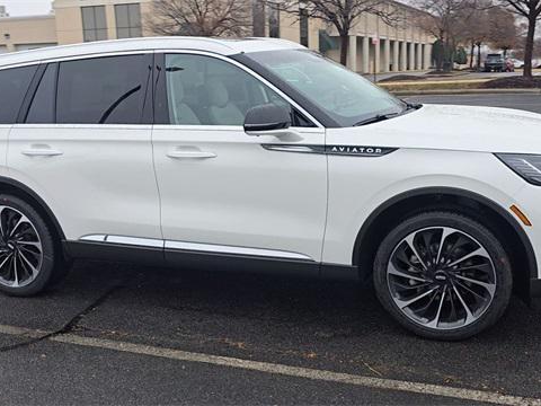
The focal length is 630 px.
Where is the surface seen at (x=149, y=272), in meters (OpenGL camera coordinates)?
(-1.03, -0.59, -5.40)

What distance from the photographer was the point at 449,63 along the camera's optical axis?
57016mm

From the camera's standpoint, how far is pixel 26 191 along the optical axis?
466 centimetres

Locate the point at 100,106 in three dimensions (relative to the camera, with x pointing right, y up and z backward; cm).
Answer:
(-121, 69, -450)

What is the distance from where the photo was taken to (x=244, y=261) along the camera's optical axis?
162 inches

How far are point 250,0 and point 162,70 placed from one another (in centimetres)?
3763

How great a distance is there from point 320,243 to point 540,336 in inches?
56.7

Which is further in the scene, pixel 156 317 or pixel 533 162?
pixel 156 317

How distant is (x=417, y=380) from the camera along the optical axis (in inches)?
135

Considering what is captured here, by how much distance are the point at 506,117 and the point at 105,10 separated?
59457 millimetres

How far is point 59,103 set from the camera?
15.2 ft

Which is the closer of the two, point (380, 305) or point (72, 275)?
point (380, 305)

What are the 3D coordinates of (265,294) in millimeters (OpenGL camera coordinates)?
(-38, -687, -4746)

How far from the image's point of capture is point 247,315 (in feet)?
14.3

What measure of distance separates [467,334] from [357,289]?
1121 mm

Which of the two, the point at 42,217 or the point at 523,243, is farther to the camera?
the point at 42,217

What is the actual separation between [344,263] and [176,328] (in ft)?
3.95

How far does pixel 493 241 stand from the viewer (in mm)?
3637

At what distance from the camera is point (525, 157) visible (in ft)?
11.6

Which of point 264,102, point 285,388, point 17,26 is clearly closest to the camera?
point 285,388

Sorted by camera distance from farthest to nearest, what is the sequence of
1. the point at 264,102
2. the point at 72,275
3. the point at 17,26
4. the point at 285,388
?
the point at 17,26, the point at 72,275, the point at 264,102, the point at 285,388

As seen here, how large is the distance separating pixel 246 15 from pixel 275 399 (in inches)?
1544

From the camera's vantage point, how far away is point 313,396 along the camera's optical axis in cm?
329
